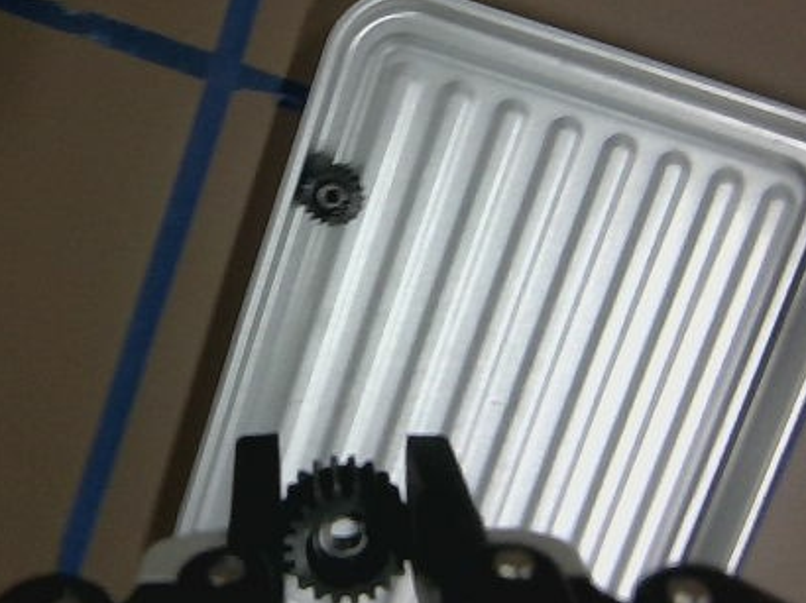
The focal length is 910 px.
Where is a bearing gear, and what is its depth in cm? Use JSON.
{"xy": [343, 505], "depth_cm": 14.3}
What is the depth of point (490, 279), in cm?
32.5
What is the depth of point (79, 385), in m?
0.330
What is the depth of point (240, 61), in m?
0.313
